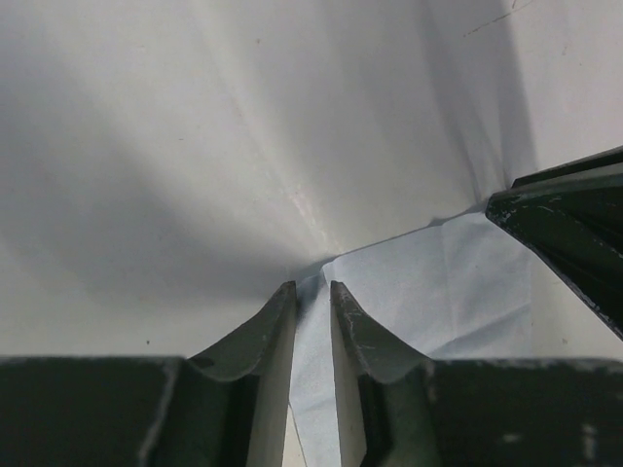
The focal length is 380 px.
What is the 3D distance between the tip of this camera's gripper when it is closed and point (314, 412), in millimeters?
64

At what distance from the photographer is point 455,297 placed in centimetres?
18.4

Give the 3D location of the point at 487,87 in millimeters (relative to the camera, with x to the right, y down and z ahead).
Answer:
(75, -65, 165)

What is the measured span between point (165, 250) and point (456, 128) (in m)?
0.128

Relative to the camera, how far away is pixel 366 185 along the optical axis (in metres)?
0.154

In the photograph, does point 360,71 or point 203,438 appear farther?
point 360,71

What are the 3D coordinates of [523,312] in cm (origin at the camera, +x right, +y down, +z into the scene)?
(11.3, 4.1, 20.5)

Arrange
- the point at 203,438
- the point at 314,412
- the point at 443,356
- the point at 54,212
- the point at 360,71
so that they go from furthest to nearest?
the point at 443,356, the point at 314,412, the point at 360,71, the point at 54,212, the point at 203,438

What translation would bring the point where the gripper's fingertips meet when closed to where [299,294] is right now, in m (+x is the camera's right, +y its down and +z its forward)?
(-0.004, 0.006, 0.004)

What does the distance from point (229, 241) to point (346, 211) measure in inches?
1.87

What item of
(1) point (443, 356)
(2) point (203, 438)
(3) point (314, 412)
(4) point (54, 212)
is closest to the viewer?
(2) point (203, 438)

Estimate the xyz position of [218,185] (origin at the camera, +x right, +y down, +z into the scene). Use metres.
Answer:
(-0.034, -0.018, 0.133)

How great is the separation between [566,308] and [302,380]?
0.162 meters

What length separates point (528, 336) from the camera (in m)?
0.211

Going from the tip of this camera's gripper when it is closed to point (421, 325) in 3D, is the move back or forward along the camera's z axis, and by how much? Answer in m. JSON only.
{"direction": "forward", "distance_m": 0.031}

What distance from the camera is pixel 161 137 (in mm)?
123

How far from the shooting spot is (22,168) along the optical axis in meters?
0.112

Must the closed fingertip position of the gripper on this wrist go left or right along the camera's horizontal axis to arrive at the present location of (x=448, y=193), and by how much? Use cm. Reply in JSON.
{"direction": "right", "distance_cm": 6.1}

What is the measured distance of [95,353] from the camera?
0.427 feet

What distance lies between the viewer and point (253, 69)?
12.9 cm

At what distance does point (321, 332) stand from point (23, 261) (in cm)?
10.8

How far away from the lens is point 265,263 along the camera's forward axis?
0.145 meters

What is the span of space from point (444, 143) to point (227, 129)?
0.092 m

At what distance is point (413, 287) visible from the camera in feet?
0.570

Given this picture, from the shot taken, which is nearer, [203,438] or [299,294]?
[203,438]

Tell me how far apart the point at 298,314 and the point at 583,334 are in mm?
188

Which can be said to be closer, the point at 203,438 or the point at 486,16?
the point at 203,438
